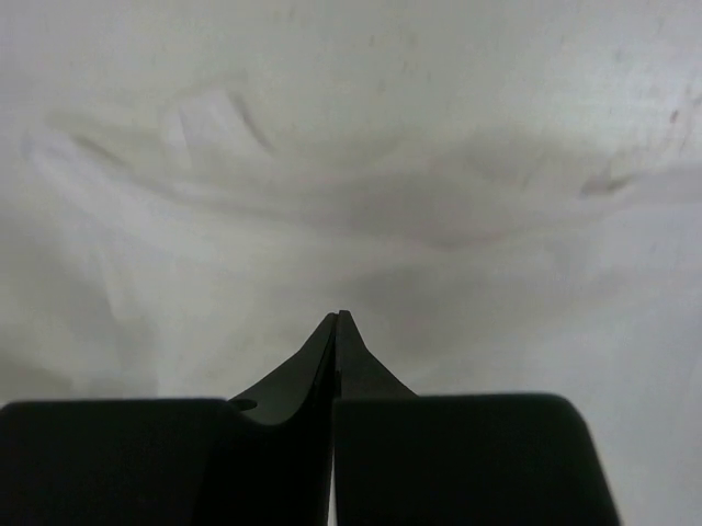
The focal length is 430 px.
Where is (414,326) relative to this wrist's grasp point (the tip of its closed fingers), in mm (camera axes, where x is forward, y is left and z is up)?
(28, -30, -5)

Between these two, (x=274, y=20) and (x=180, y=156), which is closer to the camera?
(x=274, y=20)

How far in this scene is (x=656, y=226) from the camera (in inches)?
5.44

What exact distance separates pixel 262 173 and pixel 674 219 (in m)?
0.153

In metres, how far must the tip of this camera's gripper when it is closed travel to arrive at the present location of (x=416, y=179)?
0.062

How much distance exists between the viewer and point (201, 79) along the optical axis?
0.191m

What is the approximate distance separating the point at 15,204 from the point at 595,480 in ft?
1.067

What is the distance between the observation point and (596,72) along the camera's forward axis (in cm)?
13.6

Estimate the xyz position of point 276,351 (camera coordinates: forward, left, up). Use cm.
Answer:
(20.7, 3.6, -4.0)

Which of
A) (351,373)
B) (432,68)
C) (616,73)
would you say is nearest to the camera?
(351,373)

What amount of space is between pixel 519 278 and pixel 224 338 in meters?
0.143

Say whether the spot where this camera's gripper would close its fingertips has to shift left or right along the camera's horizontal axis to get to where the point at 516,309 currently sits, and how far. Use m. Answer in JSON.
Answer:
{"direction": "right", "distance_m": 0.066}

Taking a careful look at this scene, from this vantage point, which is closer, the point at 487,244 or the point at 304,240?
the point at 487,244

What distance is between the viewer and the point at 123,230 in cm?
23.0

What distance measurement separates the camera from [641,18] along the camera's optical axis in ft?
0.423

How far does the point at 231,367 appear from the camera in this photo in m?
0.220

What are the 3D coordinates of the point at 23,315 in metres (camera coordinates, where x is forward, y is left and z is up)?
(0.281, 0.217, -0.032)

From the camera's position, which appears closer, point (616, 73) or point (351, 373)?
point (351, 373)

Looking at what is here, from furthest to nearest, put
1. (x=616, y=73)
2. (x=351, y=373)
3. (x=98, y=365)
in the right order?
(x=98, y=365), (x=616, y=73), (x=351, y=373)

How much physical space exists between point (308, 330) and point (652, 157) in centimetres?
14.5

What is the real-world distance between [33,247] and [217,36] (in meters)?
0.181

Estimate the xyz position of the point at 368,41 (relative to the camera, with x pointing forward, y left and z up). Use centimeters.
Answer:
(16.1, -0.6, 8.5)

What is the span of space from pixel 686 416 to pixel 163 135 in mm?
243

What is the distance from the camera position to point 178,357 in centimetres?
23.3

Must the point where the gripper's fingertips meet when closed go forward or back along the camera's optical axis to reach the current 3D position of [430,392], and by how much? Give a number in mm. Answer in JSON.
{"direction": "forward", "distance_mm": 32}

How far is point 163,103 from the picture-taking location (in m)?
0.202

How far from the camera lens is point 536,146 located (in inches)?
5.77
